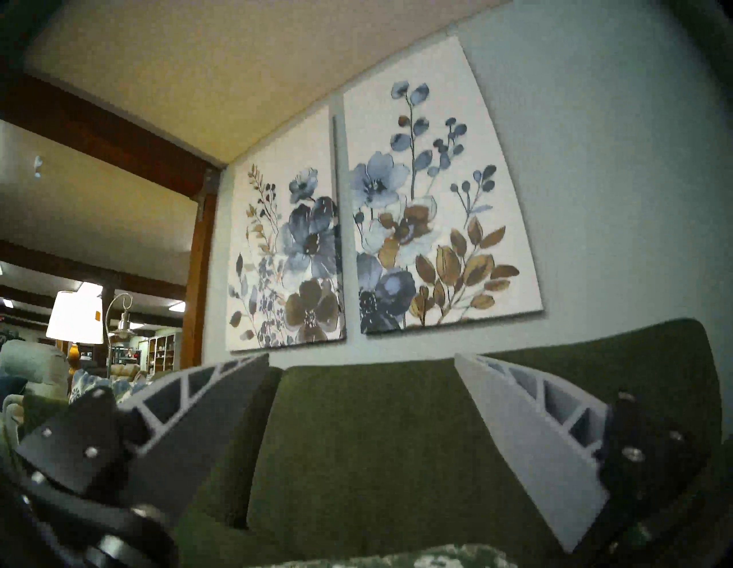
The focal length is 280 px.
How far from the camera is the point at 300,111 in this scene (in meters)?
1.61

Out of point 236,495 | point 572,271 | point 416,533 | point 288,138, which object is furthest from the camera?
point 288,138

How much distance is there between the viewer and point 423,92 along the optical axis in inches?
43.02

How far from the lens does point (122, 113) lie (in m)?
1.42

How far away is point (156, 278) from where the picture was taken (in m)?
4.22

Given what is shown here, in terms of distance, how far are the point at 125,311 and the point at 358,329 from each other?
187.4 centimetres

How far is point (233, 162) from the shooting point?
77.09 inches

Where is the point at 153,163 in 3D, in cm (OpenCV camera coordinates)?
(-138.9, -78.8, 164.8)

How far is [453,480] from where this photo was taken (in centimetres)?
41.7

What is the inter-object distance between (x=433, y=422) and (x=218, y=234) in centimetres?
186.5

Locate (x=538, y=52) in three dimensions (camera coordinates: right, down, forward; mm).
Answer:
(686, -891, 873)

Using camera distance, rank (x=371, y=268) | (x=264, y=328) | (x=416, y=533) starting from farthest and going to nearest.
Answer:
(x=264, y=328)
(x=371, y=268)
(x=416, y=533)

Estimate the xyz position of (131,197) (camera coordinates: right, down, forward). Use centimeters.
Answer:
(-208.1, -75.8, 221.8)

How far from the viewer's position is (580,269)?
721 millimetres

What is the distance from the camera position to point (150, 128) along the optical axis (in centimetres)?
159.0

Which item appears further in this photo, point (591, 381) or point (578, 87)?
point (578, 87)

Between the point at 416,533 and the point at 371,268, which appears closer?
the point at 416,533

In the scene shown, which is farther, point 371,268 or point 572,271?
point 371,268

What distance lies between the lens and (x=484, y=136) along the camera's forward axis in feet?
3.02

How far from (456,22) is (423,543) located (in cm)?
184.3

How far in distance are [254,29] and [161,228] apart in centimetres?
242.0

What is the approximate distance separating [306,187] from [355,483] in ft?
4.11

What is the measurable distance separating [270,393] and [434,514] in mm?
562
